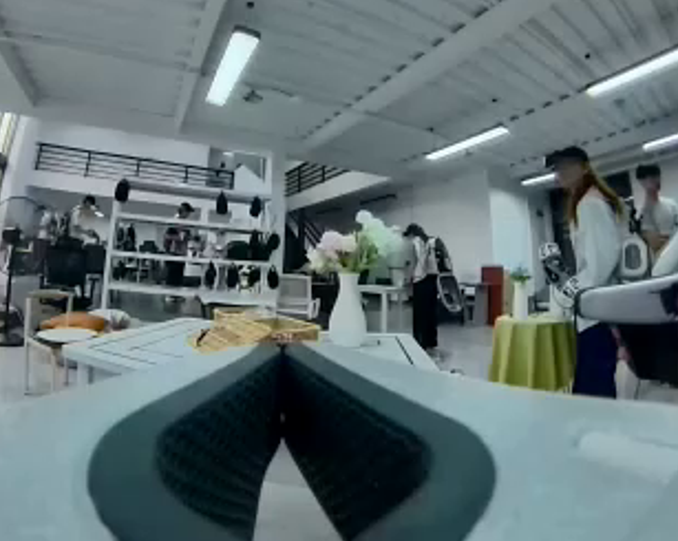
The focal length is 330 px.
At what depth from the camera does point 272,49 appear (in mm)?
2525

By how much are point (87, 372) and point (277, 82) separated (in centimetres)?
334.2

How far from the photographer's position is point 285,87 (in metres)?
3.201

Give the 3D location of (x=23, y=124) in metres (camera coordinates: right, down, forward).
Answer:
(-4.488, -1.822, 3.153)

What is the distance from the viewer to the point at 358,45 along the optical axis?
8.306 feet

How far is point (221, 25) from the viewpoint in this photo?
2106 mm

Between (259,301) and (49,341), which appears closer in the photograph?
(49,341)

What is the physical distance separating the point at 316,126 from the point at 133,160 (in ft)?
9.237

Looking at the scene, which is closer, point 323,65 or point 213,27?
point 213,27

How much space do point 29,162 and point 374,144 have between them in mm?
5240

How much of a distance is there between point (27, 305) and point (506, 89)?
4842 millimetres

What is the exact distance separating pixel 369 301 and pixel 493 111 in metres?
3.095

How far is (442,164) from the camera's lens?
5270mm

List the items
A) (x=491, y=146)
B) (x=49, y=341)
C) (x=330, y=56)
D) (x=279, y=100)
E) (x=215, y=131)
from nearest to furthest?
1. (x=49, y=341)
2. (x=330, y=56)
3. (x=279, y=100)
4. (x=215, y=131)
5. (x=491, y=146)

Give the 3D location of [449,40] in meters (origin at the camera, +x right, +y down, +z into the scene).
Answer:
(1.041, -1.913, 2.421)

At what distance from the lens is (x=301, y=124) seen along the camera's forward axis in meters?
4.212

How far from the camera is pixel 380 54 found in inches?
105.15

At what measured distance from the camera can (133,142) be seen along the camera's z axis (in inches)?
163.25

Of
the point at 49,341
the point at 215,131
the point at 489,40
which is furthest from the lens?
the point at 215,131

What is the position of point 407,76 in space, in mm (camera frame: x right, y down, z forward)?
(746, -1886, 2951)

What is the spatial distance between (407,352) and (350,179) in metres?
4.657

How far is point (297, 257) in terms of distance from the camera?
5.695 m

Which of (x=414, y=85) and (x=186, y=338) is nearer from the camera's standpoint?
(x=186, y=338)
